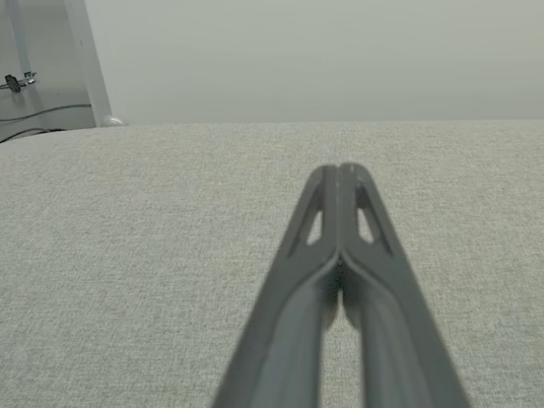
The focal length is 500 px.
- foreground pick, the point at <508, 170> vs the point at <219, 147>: the point at <508, 170>
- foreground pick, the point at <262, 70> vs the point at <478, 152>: the point at <478, 152>
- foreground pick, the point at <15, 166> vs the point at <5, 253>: the point at <5, 253>
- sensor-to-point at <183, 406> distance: 243 mm
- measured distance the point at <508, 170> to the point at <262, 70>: 412 mm
